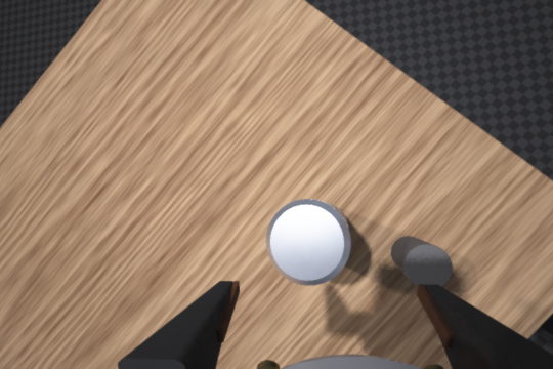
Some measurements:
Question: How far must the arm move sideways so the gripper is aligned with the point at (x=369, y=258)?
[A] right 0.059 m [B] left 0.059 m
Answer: A

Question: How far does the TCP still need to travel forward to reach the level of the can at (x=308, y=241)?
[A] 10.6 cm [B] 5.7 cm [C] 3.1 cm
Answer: B

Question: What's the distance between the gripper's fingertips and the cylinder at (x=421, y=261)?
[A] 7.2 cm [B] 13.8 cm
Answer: B

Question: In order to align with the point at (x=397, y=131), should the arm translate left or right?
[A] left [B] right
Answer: B

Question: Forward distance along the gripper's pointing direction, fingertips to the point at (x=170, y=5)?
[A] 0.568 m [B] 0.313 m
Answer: B

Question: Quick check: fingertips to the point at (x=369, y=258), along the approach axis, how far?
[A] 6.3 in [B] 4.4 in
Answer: A

